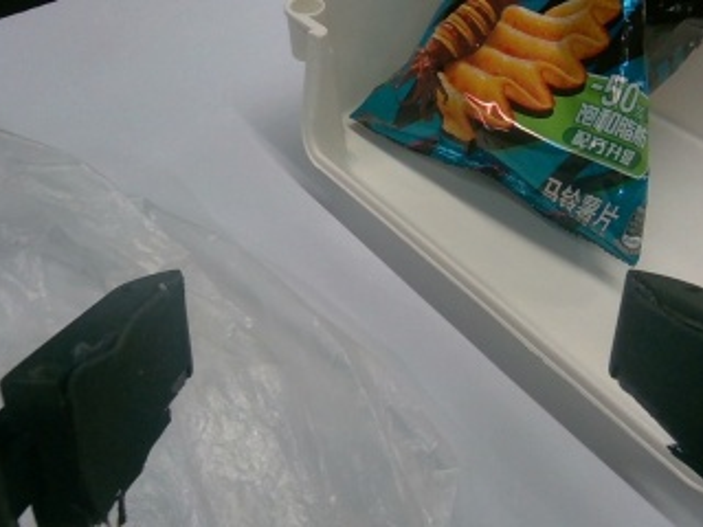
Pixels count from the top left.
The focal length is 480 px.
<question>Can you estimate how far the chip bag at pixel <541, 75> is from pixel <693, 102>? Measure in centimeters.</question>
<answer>12.9 cm</answer>
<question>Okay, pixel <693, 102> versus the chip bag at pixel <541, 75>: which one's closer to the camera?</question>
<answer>the chip bag at pixel <541, 75></answer>
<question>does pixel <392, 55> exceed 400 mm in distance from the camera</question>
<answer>no</answer>
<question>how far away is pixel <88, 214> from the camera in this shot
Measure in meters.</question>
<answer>0.199 m</answer>
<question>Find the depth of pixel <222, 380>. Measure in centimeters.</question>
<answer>20.3 cm</answer>
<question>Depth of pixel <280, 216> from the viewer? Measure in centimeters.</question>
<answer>26.1 cm</answer>
